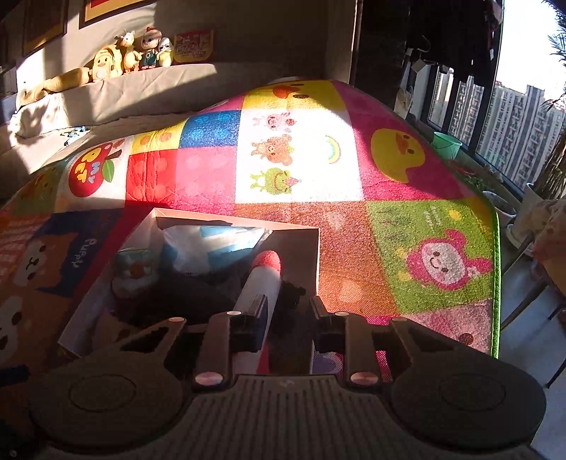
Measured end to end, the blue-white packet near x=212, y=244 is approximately 8 cm.
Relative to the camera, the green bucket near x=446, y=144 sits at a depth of 219 cm.
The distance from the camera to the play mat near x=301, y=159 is 40 cm.
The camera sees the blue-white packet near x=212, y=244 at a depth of 24 cm.
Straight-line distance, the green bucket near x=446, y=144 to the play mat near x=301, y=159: 253 cm.
